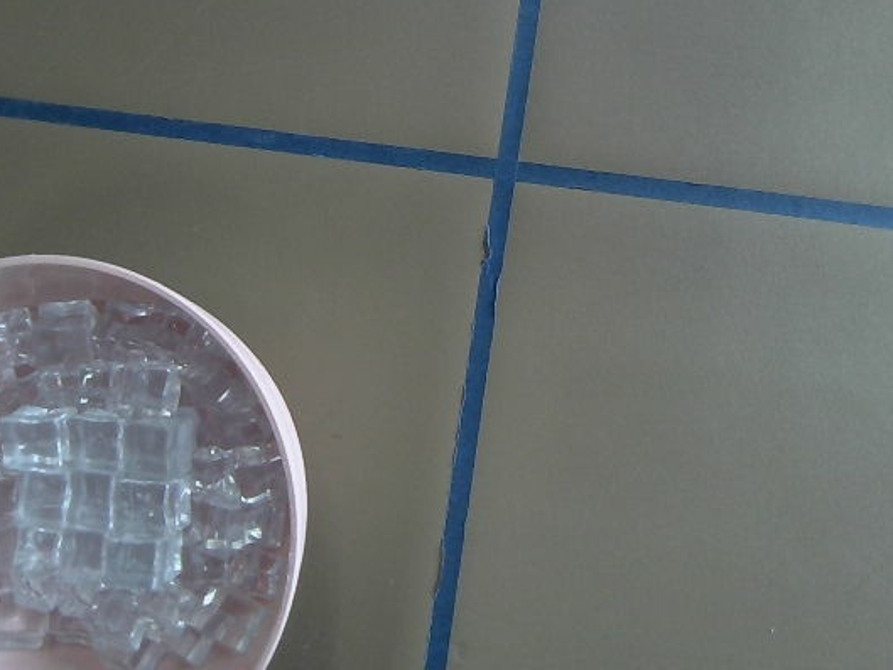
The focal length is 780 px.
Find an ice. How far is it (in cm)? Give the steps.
Location: (34, 432)
Endpoints: (2, 438), (66, 438)
Size in the image = 66 − 2 = 64 px
True size ≈ 2.8 cm
Depth = focal length × true size / size in the image = 780 × 2.8 / 64 = 34.1 cm
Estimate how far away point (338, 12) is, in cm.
39.2
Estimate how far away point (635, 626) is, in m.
0.365
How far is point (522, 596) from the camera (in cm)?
37.0
